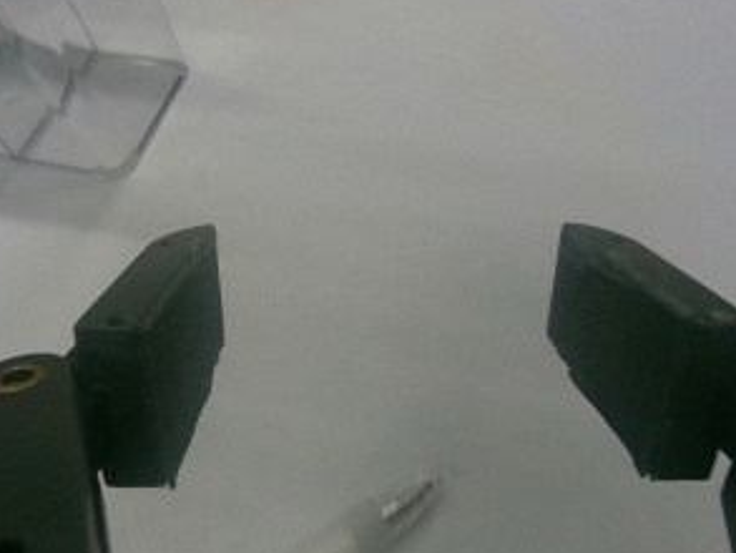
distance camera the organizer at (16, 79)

14.8 cm.

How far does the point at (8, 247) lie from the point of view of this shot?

17.2 cm.

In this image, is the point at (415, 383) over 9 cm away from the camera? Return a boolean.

True

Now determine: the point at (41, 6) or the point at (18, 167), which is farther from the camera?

The point at (18, 167).

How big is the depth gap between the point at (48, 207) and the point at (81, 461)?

12.4 cm.

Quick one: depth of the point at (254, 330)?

15.5 cm.

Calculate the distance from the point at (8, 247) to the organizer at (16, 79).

5.5 cm.

